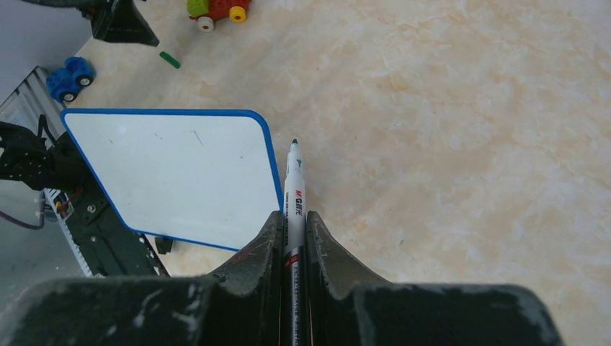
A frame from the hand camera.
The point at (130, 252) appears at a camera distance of 52 cm.
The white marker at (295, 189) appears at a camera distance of 14 cm.
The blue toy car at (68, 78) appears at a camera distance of 61 cm.
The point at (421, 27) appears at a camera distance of 45 cm.
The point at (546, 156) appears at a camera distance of 38 cm.
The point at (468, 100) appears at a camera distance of 41 cm.
